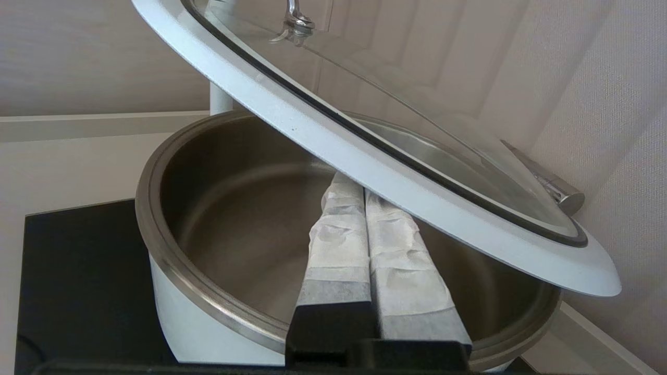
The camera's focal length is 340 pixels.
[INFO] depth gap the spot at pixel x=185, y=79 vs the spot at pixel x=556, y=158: 8 inches
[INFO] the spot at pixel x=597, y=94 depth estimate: 13 inches
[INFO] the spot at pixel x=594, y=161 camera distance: 13 inches
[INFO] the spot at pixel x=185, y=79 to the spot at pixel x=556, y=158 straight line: 21 inches
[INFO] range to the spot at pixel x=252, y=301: 12 inches
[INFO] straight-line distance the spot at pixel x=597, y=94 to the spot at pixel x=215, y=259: 16 inches
